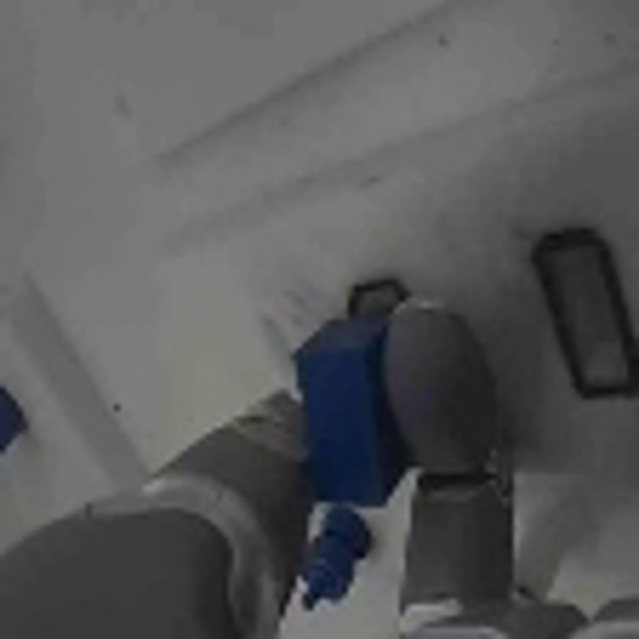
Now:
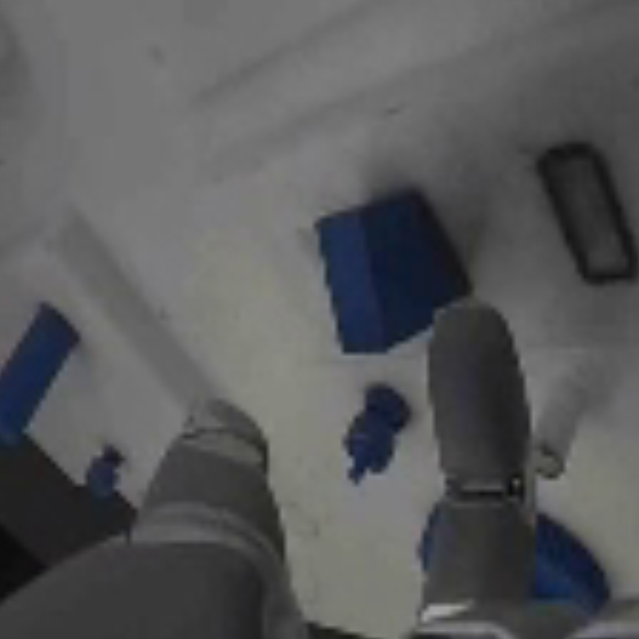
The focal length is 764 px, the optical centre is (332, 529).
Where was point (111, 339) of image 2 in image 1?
[60, 427]
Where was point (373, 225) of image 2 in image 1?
[346, 314]
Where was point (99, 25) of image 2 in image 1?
[68, 73]
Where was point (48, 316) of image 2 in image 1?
out of view
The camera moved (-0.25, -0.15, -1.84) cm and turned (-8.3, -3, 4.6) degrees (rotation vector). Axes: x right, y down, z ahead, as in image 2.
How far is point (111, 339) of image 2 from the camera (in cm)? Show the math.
In image 1: (60, 427)
Lens distortion: too large to triangulate
Estimated depth ≈ 23.8 cm
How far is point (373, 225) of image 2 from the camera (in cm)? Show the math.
In image 1: (346, 314)
Lens distortion: too large to triangulate
Estimated depth ≈ 12.9 cm
